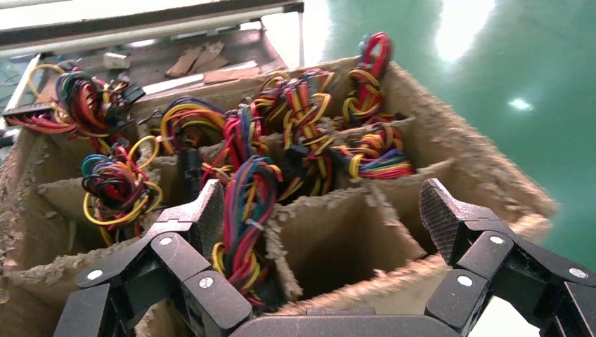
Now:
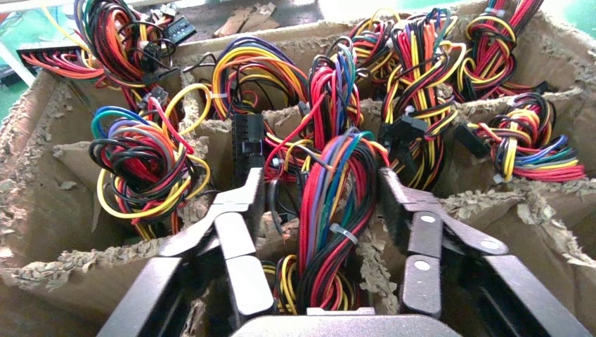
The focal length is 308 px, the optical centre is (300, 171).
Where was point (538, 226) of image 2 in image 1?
[377, 207]
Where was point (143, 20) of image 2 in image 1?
[105, 88]
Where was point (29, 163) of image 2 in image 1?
[21, 199]
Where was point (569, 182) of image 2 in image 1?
[398, 177]
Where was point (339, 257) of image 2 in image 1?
[251, 240]
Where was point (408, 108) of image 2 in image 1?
[301, 138]
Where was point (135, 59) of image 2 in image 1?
[100, 117]
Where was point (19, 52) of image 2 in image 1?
[4, 116]
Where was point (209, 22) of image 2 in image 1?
[161, 62]
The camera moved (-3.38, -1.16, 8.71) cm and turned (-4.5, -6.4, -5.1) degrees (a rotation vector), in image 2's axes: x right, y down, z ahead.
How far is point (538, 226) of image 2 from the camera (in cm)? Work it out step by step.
In image 1: (377, 207)
Lens distortion: small
Without the rotation = (377, 207) rotated by (4.5, 6.4, 5.1) degrees = (411, 192)
Disparity in x = 411 - 538 = -127 px
Pixels from centre = 411 - 300 = 111 px
Depth = (focal length * move right - pixels from centre * move ahead) / disparity = (308 * (-3.38) - 111 * 8.71) / (-127) = (-1041.04 - 966.81) / (-127) = -2007.85 / (-127) = 15.8 cm
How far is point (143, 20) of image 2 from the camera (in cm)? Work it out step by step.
In image 1: (105, 88)
Lens distortion: small
Without the rotation = (105, 88) rotated by (4.5, 6.4, 5.1) degrees = (155, 52)
Disparity in y = 52 - 20 = 32 px
Pixels from centre = 52 - 171 = -119 px
Depth = (focal length * move down - pixels from centre * move ahead) / disparity = (308 * (-1.16) - (-119) * 8.71) / 32 = (-357.28 - (-1036.49)) / 32 = 679.21 / 32 = 21.2 cm
